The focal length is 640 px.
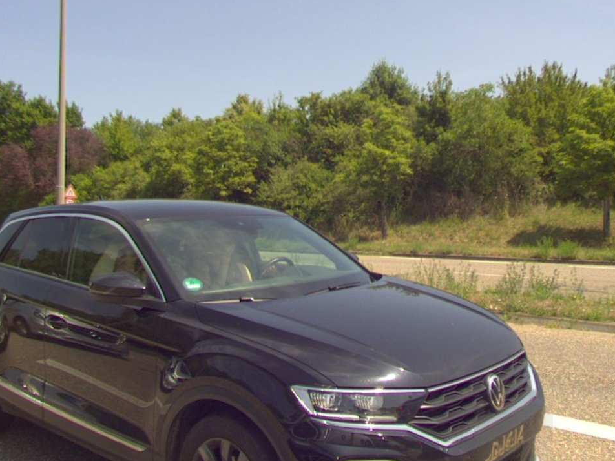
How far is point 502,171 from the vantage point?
1235 inches

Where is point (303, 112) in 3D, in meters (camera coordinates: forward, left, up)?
(38.95, 0.18, 7.02)

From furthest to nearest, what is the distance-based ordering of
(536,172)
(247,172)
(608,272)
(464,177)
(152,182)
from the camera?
(152,182) > (247,172) > (464,177) > (536,172) > (608,272)

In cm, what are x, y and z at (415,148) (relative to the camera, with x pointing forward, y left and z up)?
(3099, -525, 390)

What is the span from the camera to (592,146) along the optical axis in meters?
23.8

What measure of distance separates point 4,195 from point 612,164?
49404mm

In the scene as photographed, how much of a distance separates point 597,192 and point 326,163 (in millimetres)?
14174

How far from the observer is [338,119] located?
36.3m

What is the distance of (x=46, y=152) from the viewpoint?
48316 millimetres

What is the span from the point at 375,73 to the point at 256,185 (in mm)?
11573

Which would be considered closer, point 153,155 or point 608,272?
point 608,272

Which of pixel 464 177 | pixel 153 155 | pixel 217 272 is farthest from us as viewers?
pixel 153 155

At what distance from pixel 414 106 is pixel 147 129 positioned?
28.5 m

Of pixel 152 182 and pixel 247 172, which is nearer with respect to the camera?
pixel 247 172

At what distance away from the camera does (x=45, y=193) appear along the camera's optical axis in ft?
157

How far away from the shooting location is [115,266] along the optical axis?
381 cm

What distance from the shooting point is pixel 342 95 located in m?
37.8

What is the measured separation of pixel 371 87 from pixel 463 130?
12715mm

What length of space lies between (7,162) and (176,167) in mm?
17169

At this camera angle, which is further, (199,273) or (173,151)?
(173,151)

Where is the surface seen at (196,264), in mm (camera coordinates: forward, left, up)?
(4380, 749, -221)

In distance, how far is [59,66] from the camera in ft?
57.9

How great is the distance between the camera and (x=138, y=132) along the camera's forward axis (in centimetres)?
6009
